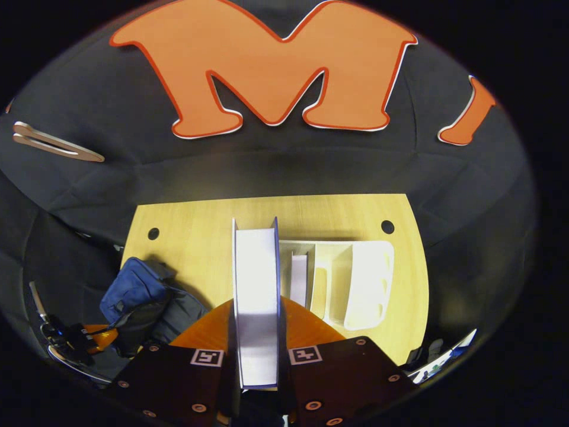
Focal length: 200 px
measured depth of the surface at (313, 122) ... 26.4 cm
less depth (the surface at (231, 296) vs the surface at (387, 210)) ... the surface at (231, 296)
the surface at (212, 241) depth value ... 57.2 cm
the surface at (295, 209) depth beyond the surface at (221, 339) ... 54.9 cm
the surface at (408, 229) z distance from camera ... 59.1 cm
